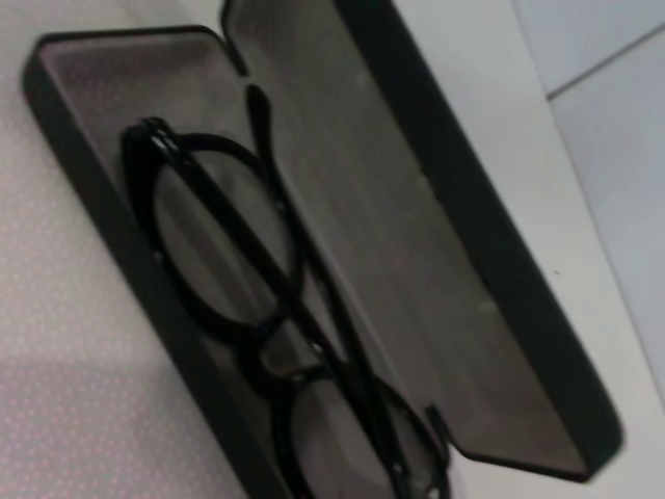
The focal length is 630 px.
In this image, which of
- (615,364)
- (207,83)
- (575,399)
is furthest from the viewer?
(615,364)

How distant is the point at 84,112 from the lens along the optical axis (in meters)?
0.160

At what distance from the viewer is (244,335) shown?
16.8 cm

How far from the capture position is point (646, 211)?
38.0 centimetres

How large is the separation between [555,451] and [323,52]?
4.45 inches

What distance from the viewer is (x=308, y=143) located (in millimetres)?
193

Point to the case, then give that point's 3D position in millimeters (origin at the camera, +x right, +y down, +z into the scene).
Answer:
[435,259], at (24, 2, 158)

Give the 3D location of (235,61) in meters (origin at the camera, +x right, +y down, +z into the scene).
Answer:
(-0.033, -0.060, 0.201)

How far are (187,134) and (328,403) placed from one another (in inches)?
3.44

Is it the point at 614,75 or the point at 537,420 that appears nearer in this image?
the point at 537,420

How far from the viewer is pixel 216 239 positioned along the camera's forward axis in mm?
182

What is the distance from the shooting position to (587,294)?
37.8 centimetres

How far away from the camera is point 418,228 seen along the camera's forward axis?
0.159m

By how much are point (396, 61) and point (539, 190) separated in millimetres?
261

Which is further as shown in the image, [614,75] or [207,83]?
[614,75]

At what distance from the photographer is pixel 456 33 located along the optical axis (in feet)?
1.242

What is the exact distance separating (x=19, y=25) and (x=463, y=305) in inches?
5.51

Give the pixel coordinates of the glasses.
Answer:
[259, 296]

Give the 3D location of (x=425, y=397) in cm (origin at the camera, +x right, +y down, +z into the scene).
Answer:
(2.6, 4.5, 19.4)
